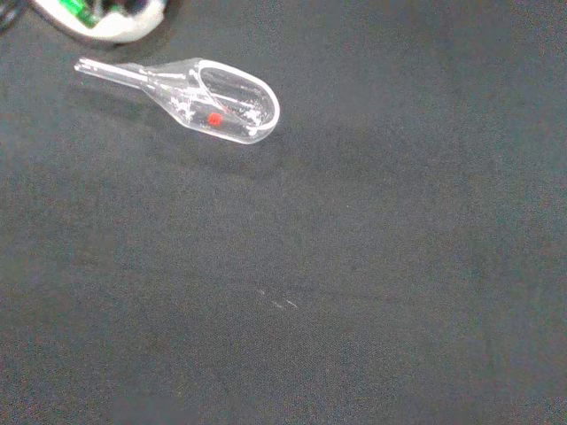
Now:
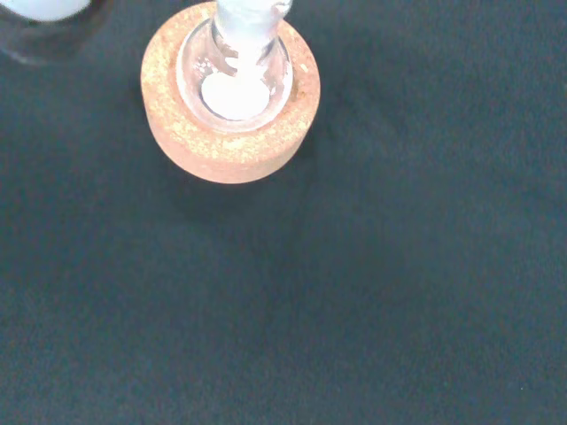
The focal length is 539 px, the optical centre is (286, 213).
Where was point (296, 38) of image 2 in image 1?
out of view
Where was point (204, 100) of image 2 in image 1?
out of view
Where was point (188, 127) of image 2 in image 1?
out of view
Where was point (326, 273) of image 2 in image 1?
out of view
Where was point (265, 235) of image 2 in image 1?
out of view
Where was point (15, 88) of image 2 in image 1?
out of view
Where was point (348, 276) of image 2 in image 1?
out of view
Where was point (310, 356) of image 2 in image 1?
out of view
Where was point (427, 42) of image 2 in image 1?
[68, 283]
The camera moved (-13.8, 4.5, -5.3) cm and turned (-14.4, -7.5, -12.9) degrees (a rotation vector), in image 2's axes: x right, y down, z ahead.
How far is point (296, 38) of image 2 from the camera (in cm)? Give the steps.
Same point in image 1: out of view, so can't triangulate
Depth ≈ 25.4 cm
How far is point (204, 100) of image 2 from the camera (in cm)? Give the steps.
Same point in image 1: out of view, so can't triangulate
Depth ≈ 23.4 cm
